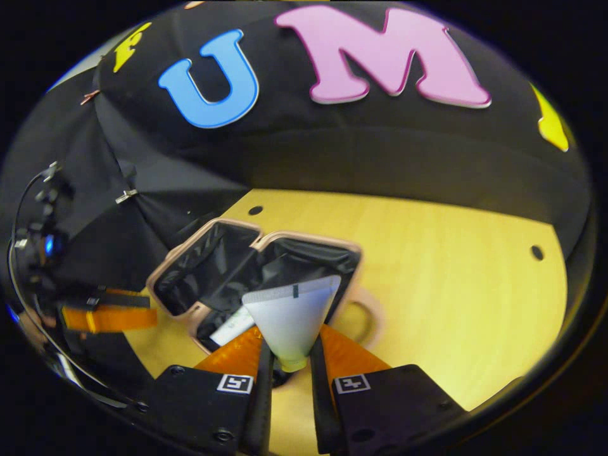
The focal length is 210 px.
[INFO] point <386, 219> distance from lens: 51 cm
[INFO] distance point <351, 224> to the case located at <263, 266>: 26 cm
